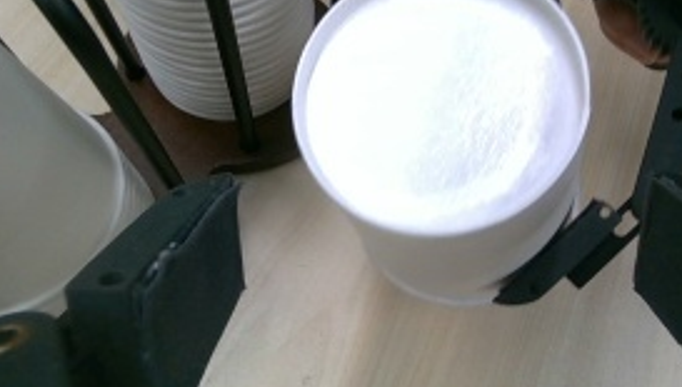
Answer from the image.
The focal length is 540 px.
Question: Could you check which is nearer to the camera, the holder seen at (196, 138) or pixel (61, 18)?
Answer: Pixel (61, 18)

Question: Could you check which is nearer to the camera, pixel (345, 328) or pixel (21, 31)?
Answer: Pixel (345, 328)

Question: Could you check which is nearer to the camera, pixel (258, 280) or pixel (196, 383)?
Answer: Pixel (196, 383)

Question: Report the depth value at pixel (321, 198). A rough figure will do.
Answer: ~24 cm

